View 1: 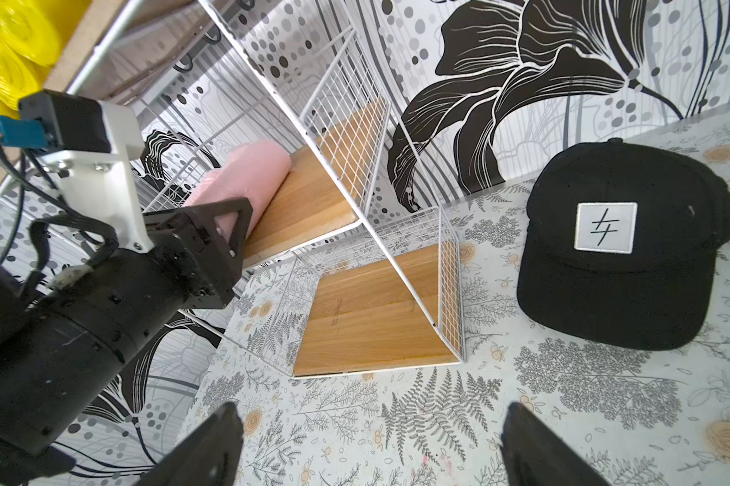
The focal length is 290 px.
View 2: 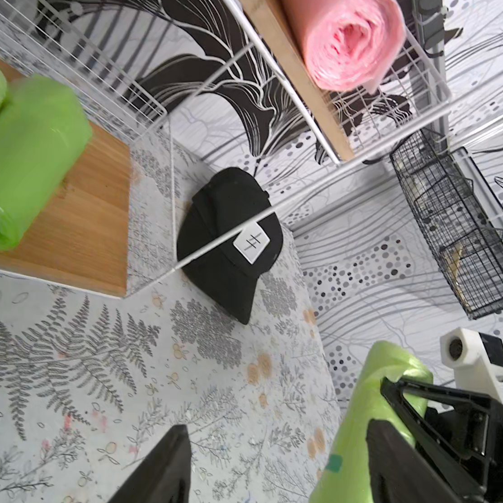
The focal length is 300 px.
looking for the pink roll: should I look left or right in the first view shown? Left
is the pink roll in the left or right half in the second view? Right
